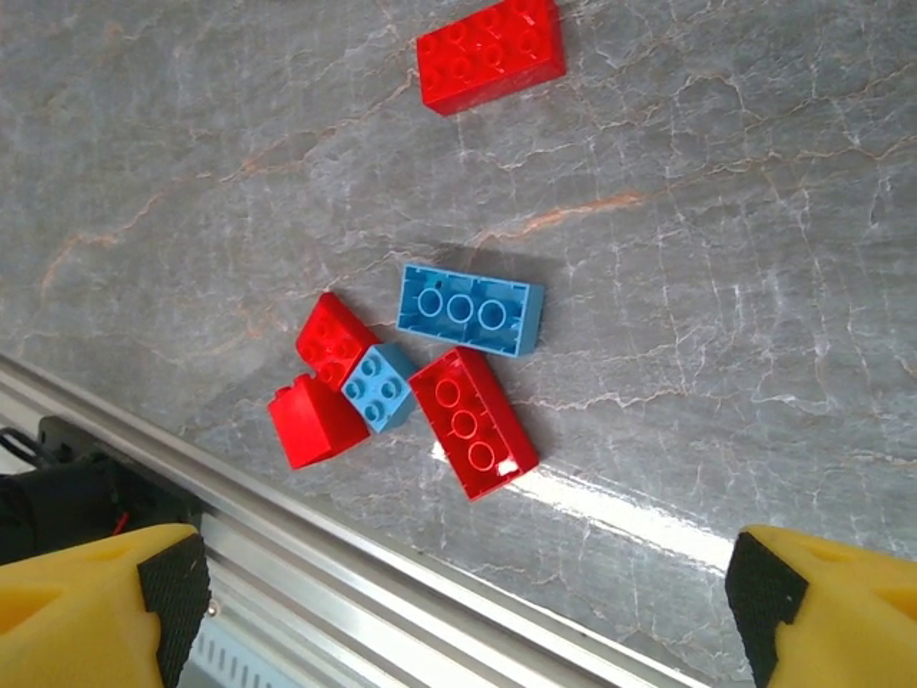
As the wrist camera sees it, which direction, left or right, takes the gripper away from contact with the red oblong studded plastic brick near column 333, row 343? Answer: right
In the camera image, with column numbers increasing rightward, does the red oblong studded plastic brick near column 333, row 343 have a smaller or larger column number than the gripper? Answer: smaller
